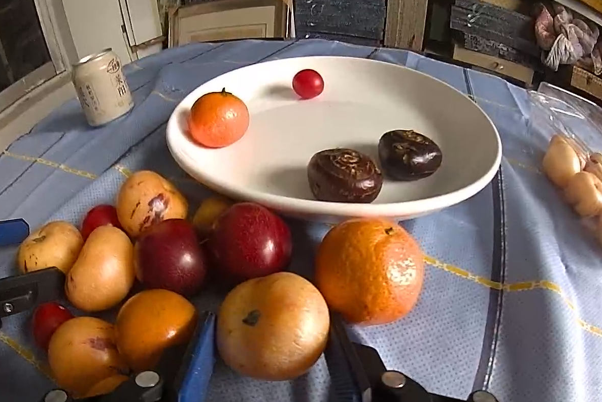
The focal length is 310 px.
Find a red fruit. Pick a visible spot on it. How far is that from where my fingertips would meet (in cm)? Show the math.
Where the fingertips would meet: pixel (271, 328), depth ≈ 12.9 cm
Red fruit: pixel (249, 242), depth ≈ 13.1 cm
Ahead = object depth - fingertip depth = 13.1 - 12.9 = 0.2 cm
Right of the fingertips ≈ -0.9 cm
Down from the fingertips ≈ -3.7 cm
Straight-line distance = sqrt(ahead^2 + right^2 + down^2) = sqrt(0.2^2 + (-0.9)^2 + (-3.7)^2) = 3.8 cm
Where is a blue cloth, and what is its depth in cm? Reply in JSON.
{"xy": [520, 313], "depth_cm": 12.1}
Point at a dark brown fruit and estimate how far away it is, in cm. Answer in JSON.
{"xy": [407, 155], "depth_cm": 17.2}
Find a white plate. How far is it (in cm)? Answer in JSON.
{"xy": [368, 97], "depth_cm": 27.7}
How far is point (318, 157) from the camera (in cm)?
17.5
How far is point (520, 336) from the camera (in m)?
0.113
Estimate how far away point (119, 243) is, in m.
0.146
